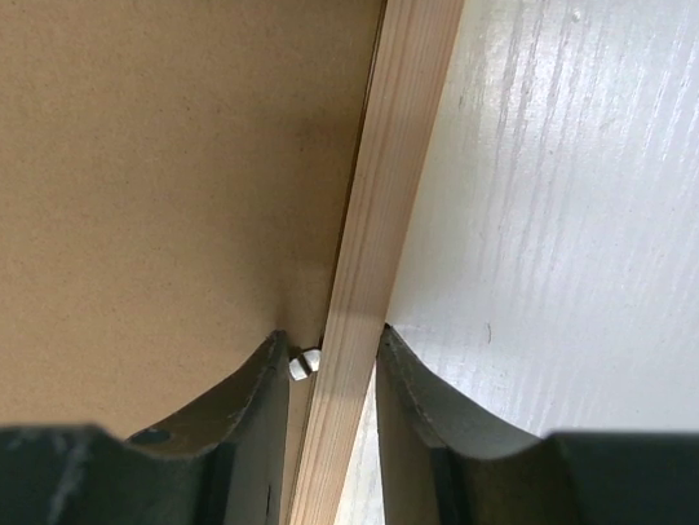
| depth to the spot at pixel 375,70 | 12.8 cm |
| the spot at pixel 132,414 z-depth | 17.1 cm |
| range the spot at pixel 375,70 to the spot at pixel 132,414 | 13.7 cm |
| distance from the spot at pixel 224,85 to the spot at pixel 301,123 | 2.2 cm |
